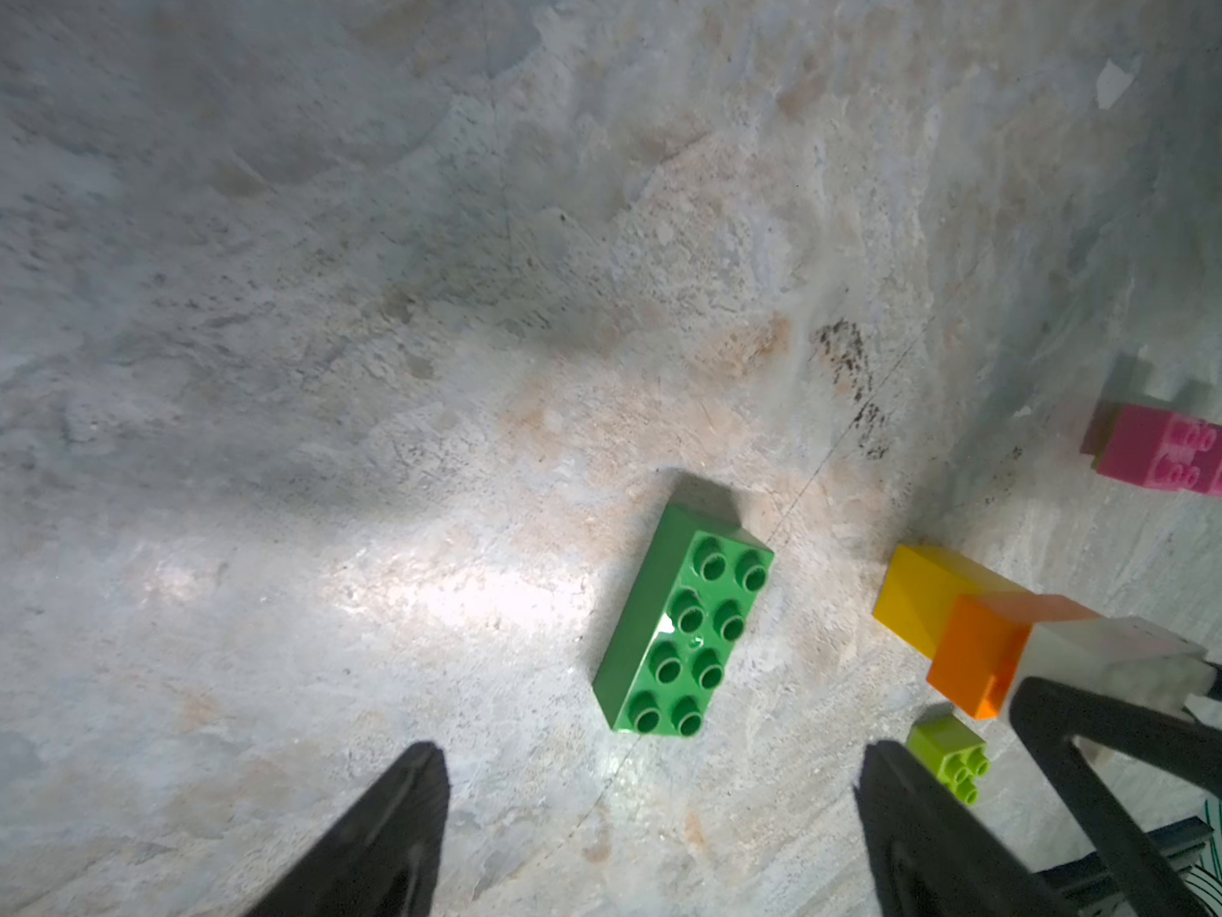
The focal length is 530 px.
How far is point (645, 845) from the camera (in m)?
0.209
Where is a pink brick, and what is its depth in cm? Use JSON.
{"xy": [1157, 440], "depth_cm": 22.6}
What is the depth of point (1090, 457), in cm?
25.8
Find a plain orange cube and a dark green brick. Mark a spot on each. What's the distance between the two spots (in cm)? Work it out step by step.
Plain orange cube: at (979, 652), depth ≈ 17.8 cm
Dark green brick: at (706, 564), depth ≈ 15.8 cm
Offset across the image ≈ 9.9 cm
Depth offset = 17.8 - 15.8 = 2.0 cm
Straight-line distance = √(offset across the image² + depth offset²) = √(9.9² + 2.0²) = 10.1 cm
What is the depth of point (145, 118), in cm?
9.5
